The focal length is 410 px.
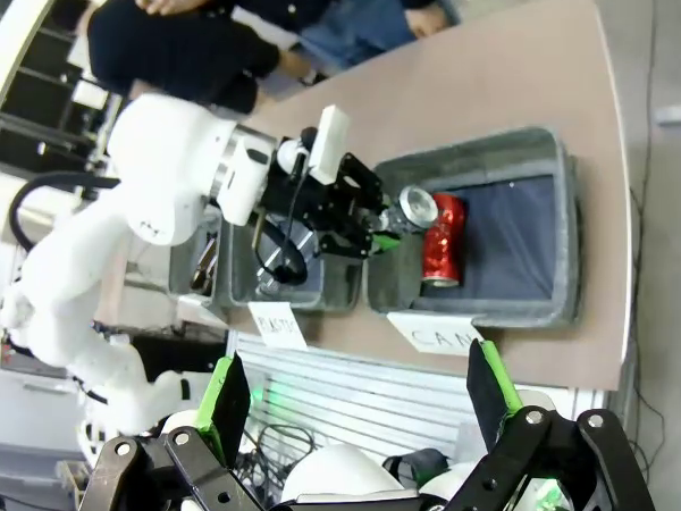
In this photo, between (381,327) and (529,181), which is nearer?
(529,181)

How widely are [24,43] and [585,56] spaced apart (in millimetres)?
6637

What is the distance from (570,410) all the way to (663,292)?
3.017ft

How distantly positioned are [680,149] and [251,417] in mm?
1612

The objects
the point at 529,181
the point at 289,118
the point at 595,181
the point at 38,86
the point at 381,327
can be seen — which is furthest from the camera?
the point at 38,86

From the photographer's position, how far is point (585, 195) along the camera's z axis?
460mm

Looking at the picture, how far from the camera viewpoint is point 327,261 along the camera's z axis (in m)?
0.654

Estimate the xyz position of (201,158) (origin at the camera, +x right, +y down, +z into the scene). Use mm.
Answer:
(-144, -101, 404)

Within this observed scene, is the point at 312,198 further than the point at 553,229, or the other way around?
the point at 553,229

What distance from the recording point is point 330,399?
0.878 metres

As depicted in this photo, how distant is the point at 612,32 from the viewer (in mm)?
1229

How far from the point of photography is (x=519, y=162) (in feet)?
1.649

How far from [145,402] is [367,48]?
1058mm

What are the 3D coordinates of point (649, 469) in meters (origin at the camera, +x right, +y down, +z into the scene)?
(0.988, 0.678, 0.918)

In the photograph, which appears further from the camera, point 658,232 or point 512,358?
point 658,232

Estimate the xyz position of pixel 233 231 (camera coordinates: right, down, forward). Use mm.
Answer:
(-228, -52, 857)

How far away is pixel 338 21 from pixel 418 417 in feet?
2.915

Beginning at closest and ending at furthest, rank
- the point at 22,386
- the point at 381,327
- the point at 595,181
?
1. the point at 595,181
2. the point at 381,327
3. the point at 22,386

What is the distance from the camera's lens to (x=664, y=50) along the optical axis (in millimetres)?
1066

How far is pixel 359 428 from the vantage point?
0.808m

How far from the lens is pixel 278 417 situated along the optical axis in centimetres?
98.4

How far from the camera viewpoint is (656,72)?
3.576 feet

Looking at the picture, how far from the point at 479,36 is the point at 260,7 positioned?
0.527 m
